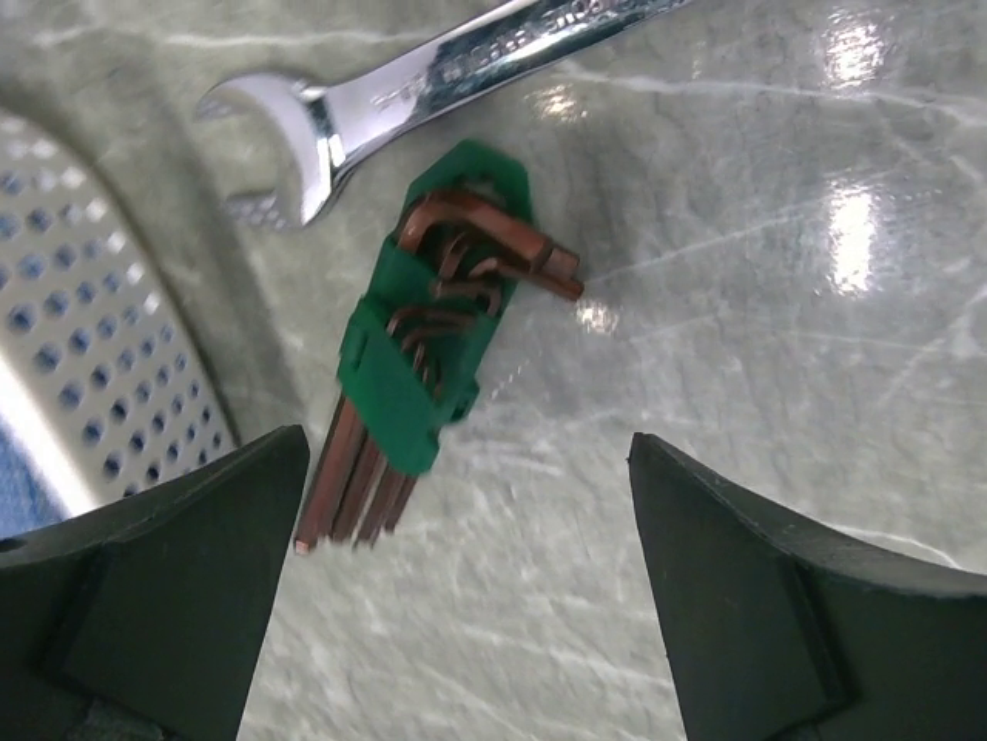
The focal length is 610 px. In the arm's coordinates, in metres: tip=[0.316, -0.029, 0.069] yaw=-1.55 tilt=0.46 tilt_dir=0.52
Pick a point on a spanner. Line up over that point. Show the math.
Spanner: pixel (333, 124)
Going straight down, the gripper lands at: (519, 342)
Gap right in the image ~ -0.058 m
Gap up in the image ~ 0.068 m
Image right, in the arm's axes = (cos(yaw), sin(yaw)) = (cos(-1.55), sin(-1.55)) = (0.021, -1.000)
Image up, in the arm's axes = (-sin(yaw), cos(yaw)) = (1.000, 0.021)
Move = gap right * image right + gap up * image up = -0.058 * (0.021, -1.000) + 0.068 * (1.000, 0.021) = (0.067, 0.059) m
Target = tip + move = (0.316, -0.029) + (0.067, 0.059) = (0.383, 0.030) m
Length of the move = sqrt(0.067**2 + 0.059**2) = 0.089 m
Lined up before moving (within 0.02 m)? 0.089 >= 0.02, so no
